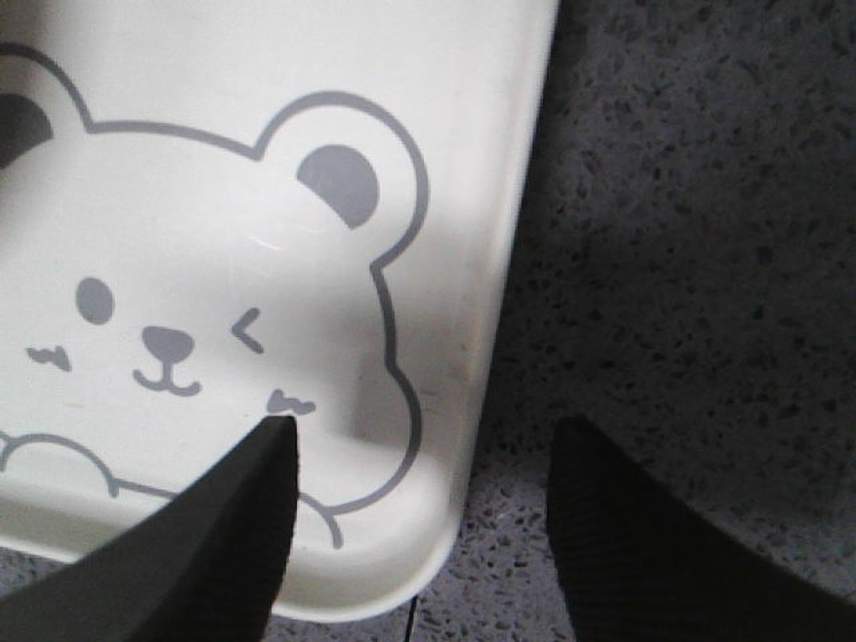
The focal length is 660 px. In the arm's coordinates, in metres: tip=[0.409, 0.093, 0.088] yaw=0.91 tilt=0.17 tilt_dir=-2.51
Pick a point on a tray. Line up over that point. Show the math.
Tray: at (202, 175)
Where the gripper would land: (442, 417)
Offset right in the picture ≈ -0.049 m
Offset up in the picture ≈ 0.047 m
Picture right, in the arm's axes = (cos(yaw), sin(yaw)) = (cos(0.91), sin(0.91)) = (0.614, 0.790)
Picture up, in the arm's axes = (-sin(yaw), cos(yaw)) = (-0.790, 0.614)
Move = offset right × picture right + offset up × picture up = -0.049 × (0.614, 0.790) + 0.047 × (-0.790, 0.614) = (-0.067, -0.010) m
Goal = tip + move = (0.409, 0.093) + (-0.067, -0.010) = (0.342, 0.083) m
Length of the move = √((-0.067)² + (-0.010)²) = 0.068 m
Already lined up (within 0.02 m)? 0.068 ≥ 0.02, so no
